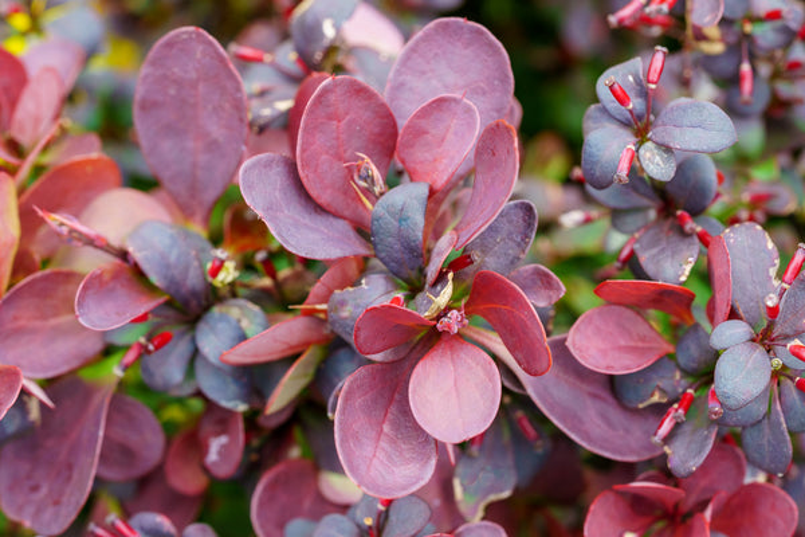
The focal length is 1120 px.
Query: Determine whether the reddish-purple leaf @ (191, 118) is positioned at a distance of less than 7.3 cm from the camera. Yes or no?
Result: No.
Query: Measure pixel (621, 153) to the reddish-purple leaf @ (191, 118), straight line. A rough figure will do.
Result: 7 cm.
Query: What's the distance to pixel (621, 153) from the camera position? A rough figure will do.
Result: 16 cm.
